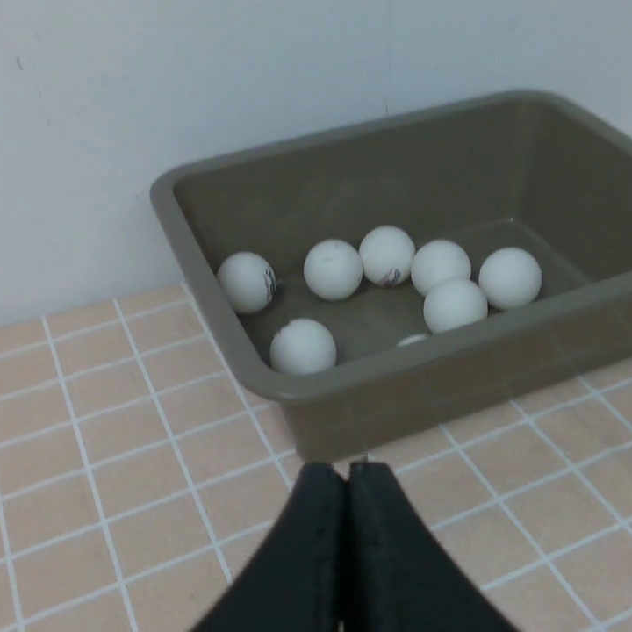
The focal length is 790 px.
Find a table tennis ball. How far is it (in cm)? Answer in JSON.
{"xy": [511, 269], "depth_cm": 51.0}
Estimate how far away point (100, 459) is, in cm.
44.6
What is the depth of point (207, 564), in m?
0.393
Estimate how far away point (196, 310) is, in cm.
54.6
